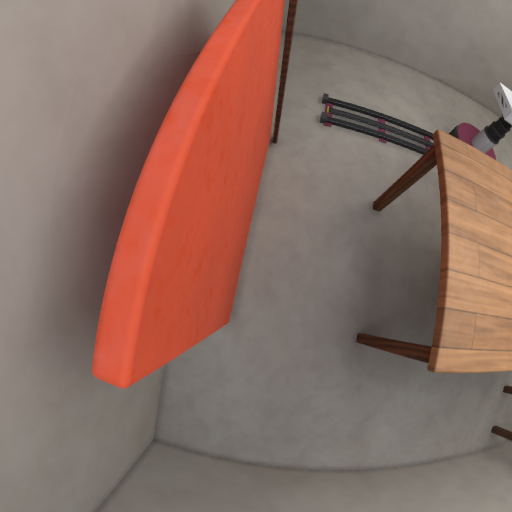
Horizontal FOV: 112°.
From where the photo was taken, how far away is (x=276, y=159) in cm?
165.3

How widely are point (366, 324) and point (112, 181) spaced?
1.480 metres

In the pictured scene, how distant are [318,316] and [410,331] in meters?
0.650

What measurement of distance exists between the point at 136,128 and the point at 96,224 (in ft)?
0.999

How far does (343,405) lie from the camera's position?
1.357 m

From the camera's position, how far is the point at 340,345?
1431mm

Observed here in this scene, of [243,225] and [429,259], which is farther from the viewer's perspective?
[429,259]

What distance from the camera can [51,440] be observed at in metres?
0.412

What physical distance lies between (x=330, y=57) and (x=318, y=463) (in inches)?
127.90

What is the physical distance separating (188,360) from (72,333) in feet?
3.141

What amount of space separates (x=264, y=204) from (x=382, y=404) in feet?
4.877

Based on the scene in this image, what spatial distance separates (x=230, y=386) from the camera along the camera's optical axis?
4.520 ft

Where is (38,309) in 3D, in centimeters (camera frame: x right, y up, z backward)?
(-45.5, -11.2, -41.0)

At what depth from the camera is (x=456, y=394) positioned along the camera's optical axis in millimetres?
1348

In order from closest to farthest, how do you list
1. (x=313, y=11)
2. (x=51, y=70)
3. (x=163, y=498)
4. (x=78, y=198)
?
1. (x=51, y=70)
2. (x=78, y=198)
3. (x=163, y=498)
4. (x=313, y=11)

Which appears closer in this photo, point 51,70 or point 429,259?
point 51,70

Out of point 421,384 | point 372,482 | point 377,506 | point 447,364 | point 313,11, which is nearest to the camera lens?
point 447,364

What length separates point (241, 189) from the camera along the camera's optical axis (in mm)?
818

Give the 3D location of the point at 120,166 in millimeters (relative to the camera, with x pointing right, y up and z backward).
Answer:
(-375, 248, -633)

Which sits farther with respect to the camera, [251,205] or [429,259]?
[429,259]

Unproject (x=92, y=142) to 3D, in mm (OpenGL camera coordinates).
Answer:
(-376, 261, -485)

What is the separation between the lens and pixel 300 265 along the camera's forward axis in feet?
4.984

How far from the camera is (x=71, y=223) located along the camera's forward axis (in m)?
0.488
